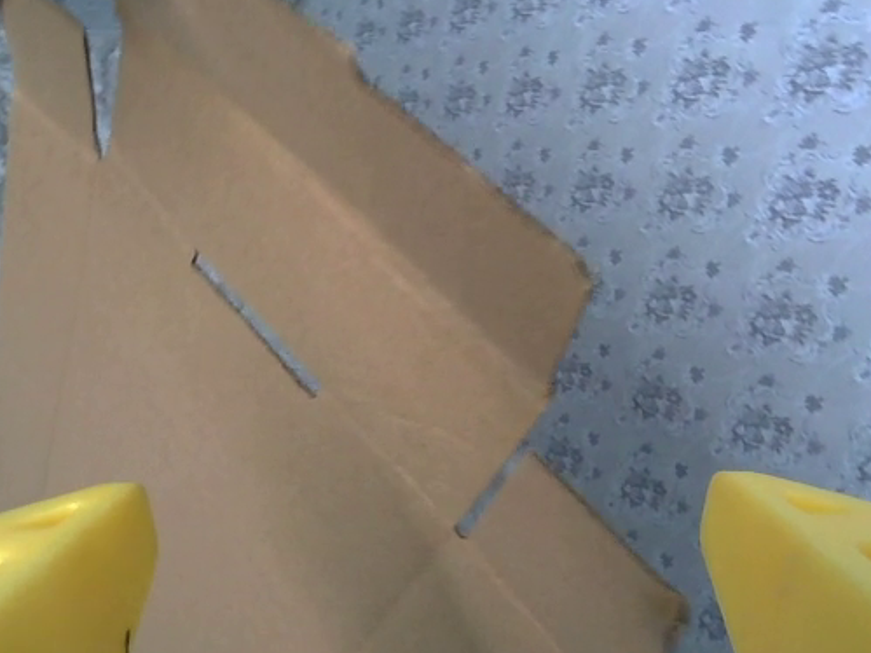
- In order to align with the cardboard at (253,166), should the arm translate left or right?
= left
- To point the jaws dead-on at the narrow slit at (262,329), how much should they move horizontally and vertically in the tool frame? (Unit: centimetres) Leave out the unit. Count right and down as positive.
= -4.5, 2.8
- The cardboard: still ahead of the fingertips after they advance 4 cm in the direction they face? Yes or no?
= Yes
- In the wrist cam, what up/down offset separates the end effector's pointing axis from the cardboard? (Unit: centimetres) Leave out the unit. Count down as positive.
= -1.9
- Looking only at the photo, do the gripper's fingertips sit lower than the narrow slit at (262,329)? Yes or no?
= Yes
